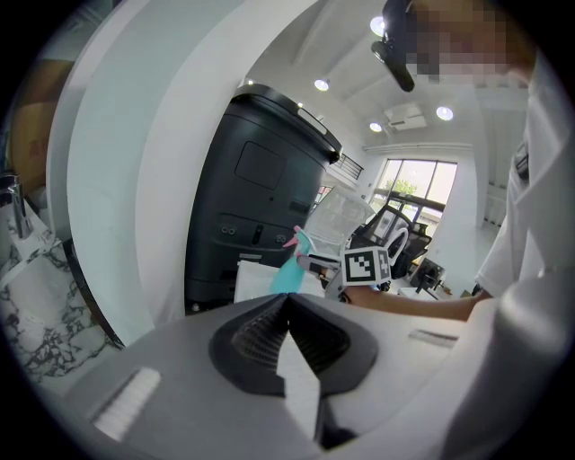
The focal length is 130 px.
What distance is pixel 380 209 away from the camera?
87.2 centimetres

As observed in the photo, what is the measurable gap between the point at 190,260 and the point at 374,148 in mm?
7216

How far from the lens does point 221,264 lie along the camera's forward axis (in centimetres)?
49.6

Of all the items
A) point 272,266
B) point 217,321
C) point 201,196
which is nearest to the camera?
point 217,321

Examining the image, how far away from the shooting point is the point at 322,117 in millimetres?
4420

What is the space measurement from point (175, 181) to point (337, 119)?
658.0 cm

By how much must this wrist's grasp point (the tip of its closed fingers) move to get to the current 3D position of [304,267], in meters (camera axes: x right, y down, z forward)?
(0.024, 0.035, 0.195)

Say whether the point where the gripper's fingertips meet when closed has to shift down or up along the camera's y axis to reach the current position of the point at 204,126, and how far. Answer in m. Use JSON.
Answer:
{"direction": "up", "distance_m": 0.271}

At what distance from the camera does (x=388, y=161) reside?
16.027ft

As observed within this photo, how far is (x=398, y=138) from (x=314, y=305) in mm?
6775

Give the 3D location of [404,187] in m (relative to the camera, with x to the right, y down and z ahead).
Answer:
(4.399, -1.606, 4.167)

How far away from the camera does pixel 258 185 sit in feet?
1.466

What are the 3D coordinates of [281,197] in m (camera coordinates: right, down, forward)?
(-0.033, -0.122, 0.509)

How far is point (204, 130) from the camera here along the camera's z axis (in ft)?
0.743

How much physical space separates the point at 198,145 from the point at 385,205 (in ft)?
3.540

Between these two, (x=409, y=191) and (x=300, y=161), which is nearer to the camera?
(x=300, y=161)

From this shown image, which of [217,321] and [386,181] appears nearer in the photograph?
[217,321]

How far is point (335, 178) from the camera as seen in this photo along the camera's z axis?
5.691 meters

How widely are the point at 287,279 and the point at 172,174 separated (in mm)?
346

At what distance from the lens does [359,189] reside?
5835mm

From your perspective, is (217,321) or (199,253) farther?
(199,253)

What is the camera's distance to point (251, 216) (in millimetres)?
482

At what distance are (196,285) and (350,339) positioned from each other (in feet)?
2.094

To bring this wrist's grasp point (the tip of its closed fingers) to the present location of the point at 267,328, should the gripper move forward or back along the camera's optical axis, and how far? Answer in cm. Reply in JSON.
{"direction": "back", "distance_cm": 3.2}

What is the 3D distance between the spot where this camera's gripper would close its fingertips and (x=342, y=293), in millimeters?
172

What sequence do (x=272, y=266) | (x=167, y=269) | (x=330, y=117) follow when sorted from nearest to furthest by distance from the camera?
(x=167, y=269) < (x=272, y=266) < (x=330, y=117)

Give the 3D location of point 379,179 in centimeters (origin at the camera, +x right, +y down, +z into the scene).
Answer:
(396.5, -221.6, 518.1)
